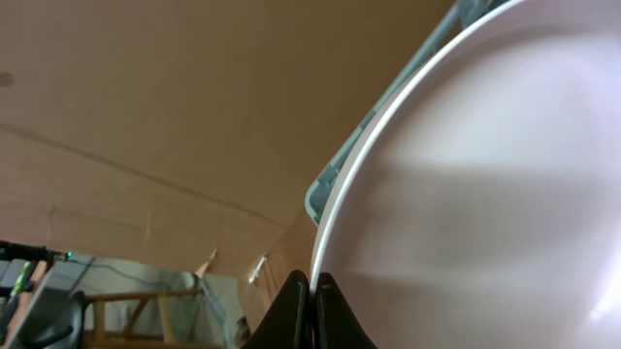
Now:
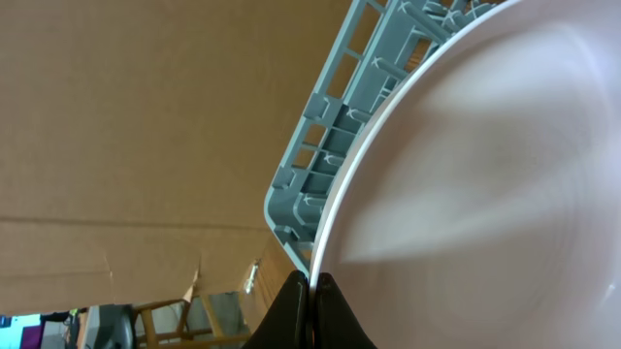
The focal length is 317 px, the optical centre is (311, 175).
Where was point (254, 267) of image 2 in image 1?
[263, 258]
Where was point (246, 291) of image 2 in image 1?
[249, 281]
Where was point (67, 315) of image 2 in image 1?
[9, 292]
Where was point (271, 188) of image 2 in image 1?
[316, 182]
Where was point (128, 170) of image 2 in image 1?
[199, 139]
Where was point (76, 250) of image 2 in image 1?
[129, 201]
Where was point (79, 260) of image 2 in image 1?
[128, 211]
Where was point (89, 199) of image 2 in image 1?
[159, 156]
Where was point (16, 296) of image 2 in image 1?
[65, 231]
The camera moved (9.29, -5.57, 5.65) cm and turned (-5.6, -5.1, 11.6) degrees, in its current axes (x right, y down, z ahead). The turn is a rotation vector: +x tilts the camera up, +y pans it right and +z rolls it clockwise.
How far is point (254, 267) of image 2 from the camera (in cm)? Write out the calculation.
Same point in image 1: (263, 258)
Lens distortion: small
With the camera's turn undone = (263, 258) rotated by (5.6, 5.1, -11.6) degrees = (306, 230)
Parallax in x = 306 - 254 = 52 px
Pixels from centre = 306 - 311 = -5 px
Depth = (focal length · move right - pixels from centre · move ahead) / parallax = (317 · 9.29 - (-5) · 5.65) / 52 = (2944.93 - (-28.25)) / 52 = 2973.18 / 52 = 57.2 cm
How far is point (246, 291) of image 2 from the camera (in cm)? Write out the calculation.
Same point in image 1: (249, 281)
Lens distortion: small
With the camera's turn undone = (249, 281) rotated by (5.6, 5.1, -11.6) degrees = (298, 254)
Parallax in x = 298 - 246 = 52 px
Pixels from centre = 298 - 311 = -13 px
Depth = (focal length · move right - pixels from centre · move ahead) / parallax = (317 · 9.29 - (-13) · 5.65) / 52 = (2944.93 - (-73.45)) / 52 = 3018.38 / 52 = 58.0 cm
